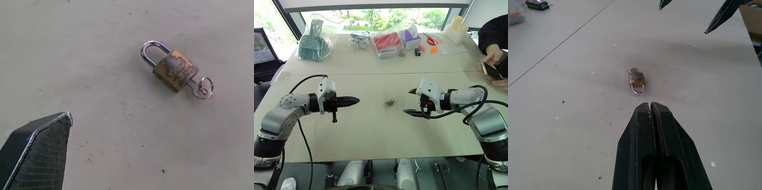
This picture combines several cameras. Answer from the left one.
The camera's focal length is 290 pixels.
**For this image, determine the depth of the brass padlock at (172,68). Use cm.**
I'd say 20.1 cm.

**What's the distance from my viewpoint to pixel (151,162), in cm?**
Roughly 18.1 cm from the viewpoint.

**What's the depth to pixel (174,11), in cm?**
Depth: 23.5 cm.

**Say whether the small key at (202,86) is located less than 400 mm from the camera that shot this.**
yes

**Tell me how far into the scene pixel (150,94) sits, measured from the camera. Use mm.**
Somewhere near 202 mm.

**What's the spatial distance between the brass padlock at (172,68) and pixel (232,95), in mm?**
It comes to 47 mm.

